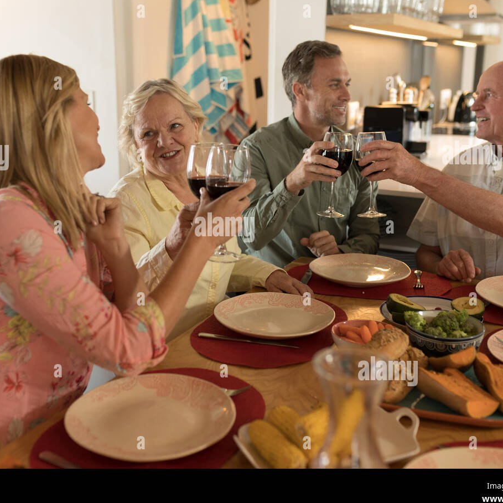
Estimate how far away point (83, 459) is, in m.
0.896
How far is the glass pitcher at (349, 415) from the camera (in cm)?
65.0
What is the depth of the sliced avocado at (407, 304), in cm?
135.4
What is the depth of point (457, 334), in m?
1.133
